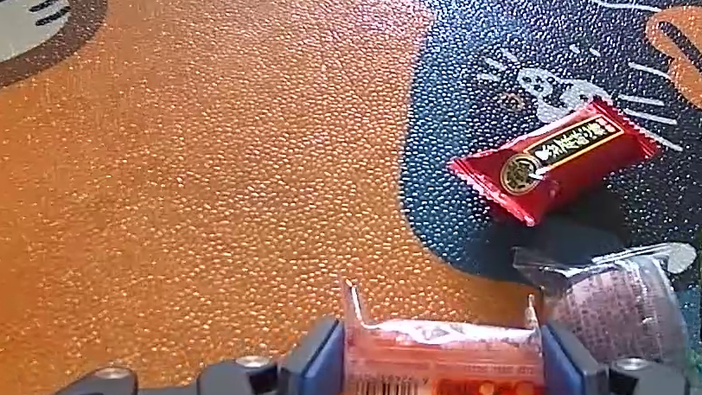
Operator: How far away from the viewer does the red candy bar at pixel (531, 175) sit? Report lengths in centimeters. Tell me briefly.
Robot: The red candy bar at pixel (531, 175) lies at roughly 19.9 cm from the camera.
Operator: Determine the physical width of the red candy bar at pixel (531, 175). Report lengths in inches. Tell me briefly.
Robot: The breadth of the red candy bar at pixel (531, 175) is about 1.0 in.
